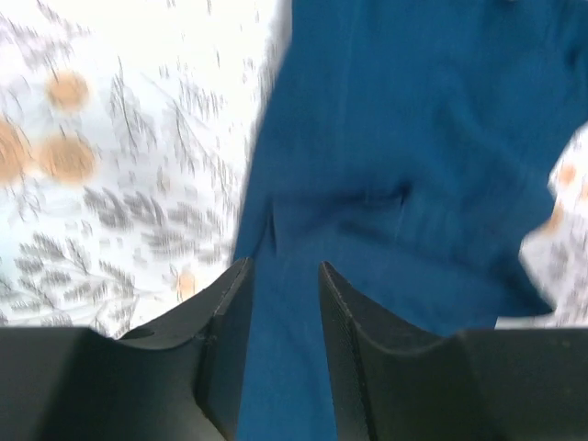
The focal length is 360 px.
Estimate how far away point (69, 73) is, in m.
0.202
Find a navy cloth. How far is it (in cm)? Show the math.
Location: (421, 119)
Endpoints: (242, 220), (546, 220)
Size in pixels = 546 - 242 = 304 px
Real size ≈ 22.1 cm
Distance = focal length · real size / size in pixels = 360 · 22.1 / 304 = 26.2 cm
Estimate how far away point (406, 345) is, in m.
0.065
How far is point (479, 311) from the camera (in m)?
0.261
